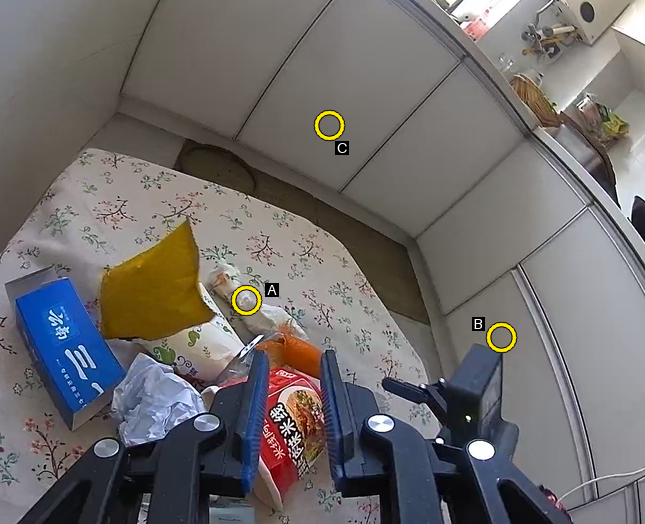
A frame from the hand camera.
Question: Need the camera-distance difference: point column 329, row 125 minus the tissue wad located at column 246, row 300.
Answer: 60.0 centimeters.

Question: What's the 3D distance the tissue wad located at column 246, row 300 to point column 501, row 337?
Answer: 82.4 centimeters.

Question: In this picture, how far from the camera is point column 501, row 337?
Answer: 85.4 centimeters.

